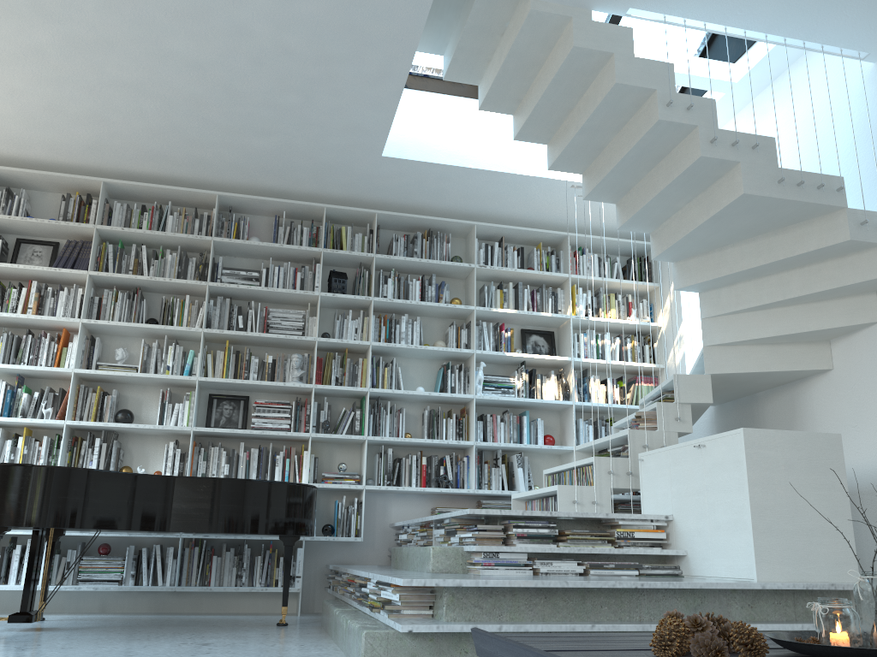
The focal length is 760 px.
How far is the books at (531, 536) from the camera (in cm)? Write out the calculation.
Edge pixels: (506, 535), (557, 536)
Actual size ≈ 25.9 cm
Size in pixels = √((557 - 506)² + (536 - 535)²) = 51 px
Depth = focal length × actual size / size in pixels = 760 × 25.9 / 51 = 386.0 cm
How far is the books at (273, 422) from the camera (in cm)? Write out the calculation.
Edge pixels: (251, 422), (291, 422)
Actual size ≈ 30.4 cm
Size in pixels = 291 - 251 = 40 px
Depth = focal length × actual size / size in pixels = 760 × 30.4 / 40 = 577.6 cm
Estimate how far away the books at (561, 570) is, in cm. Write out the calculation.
Edge pixels: (533, 571), (584, 571)
Actual size ≈ 25.0 cm
Size in pixels = 584 - 533 = 51 px
Depth = focal length × actual size / size in pixels = 760 × 25.0 / 51 = 372.5 cm
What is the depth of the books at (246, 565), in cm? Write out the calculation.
Edge pixels: (247, 545), (245, 586)
Actual size ≈ 29.6 cm
Size in pixels = √((247 - 245)² + (586 - 545)²) = 41 px
Depth = focal length × actual size / size in pixels = 760 × 29.6 / 41 = 548.7 cm
